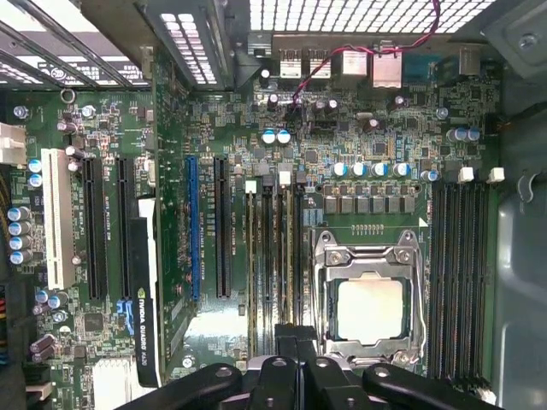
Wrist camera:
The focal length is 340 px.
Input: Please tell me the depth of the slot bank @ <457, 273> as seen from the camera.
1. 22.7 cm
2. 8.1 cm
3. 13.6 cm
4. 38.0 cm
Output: 1
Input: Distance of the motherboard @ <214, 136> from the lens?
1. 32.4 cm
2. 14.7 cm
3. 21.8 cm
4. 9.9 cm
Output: 3
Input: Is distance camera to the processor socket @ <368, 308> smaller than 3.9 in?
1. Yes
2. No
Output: 2
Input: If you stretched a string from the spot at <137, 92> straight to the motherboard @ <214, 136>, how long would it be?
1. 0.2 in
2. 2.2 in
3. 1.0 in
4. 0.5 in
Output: 2
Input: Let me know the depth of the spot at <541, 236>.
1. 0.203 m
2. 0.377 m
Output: 1
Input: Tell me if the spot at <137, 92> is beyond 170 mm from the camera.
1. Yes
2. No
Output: 1
